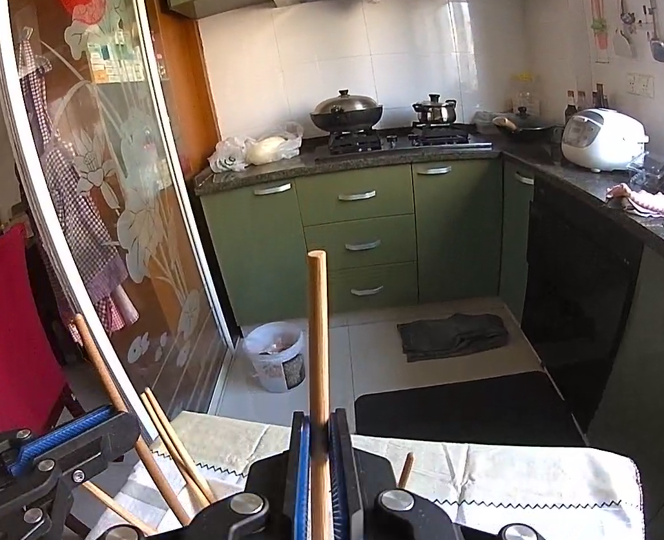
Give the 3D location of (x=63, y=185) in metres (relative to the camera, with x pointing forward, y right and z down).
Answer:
(0.754, -0.608, -0.218)

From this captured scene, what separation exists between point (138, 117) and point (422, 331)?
57.24 inches

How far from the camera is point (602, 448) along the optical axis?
897mm

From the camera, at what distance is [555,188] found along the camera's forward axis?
1.108 m

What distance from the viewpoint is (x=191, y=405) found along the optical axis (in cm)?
127.0

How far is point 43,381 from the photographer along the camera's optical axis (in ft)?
3.166

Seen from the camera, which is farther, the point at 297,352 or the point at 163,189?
the point at 297,352

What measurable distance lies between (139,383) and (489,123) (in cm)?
188.3

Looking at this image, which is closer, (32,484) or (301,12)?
(32,484)

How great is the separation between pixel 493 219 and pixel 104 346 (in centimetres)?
153.1

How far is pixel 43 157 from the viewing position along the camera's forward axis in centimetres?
68.0

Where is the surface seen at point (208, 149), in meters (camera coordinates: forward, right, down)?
(1.845, -0.594, -0.608)

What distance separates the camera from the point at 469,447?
15.48 inches

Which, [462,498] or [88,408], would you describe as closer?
[462,498]

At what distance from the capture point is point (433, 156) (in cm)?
151.3

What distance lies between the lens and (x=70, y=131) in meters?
0.787

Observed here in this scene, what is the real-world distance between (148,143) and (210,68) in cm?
85.7

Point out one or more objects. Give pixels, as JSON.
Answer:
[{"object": "curved glass sliding door", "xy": [90, 194]}]
